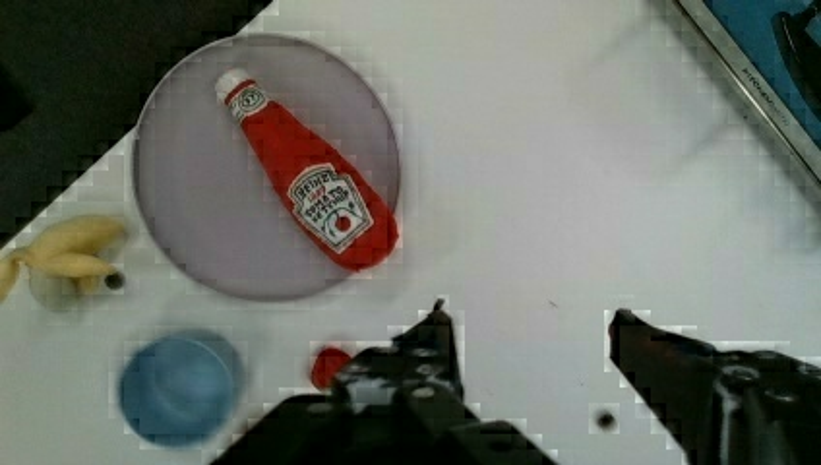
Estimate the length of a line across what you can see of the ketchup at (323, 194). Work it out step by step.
Physical size: about 22.5 cm
Opposite edges: (216, 87), (385, 257)
Apparent size = sqrt((385 - 216)^2 + (257 - 87)^2) = 240 px
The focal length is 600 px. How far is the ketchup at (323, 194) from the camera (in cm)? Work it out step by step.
Distance from the camera = focal length * physical size / apparent size = 600 * 22.5 / 240 = 56.2 cm
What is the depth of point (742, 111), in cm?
59.2
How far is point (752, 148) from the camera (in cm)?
59.1
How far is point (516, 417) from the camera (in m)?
0.59
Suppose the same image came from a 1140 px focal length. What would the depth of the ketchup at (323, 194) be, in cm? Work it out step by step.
Distance from the camera = focal length * physical size / apparent size = 1140 * 22.5 / 240 = 106.9 cm
